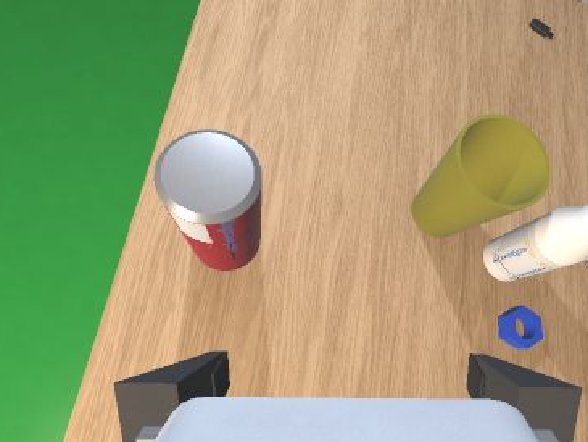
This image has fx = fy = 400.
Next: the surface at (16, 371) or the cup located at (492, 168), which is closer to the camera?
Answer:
the cup located at (492, 168)
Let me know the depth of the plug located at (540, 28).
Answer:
43.7 centimeters
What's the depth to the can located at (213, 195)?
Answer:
20.8 centimeters
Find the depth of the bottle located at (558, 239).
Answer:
26.0 centimeters
